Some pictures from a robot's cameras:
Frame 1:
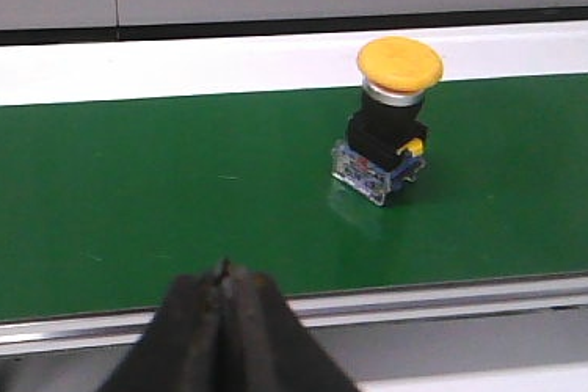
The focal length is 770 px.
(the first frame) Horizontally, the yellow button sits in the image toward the right.
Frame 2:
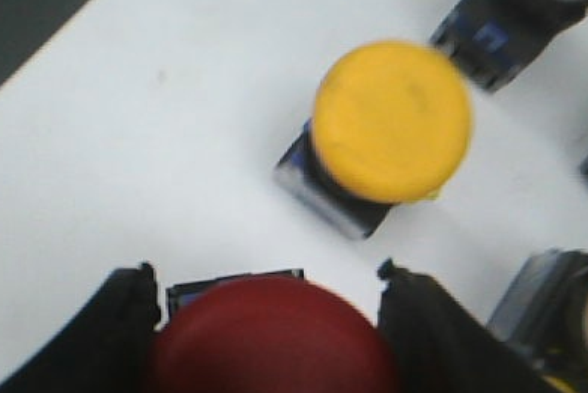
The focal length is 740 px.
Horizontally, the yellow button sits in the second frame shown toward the right.
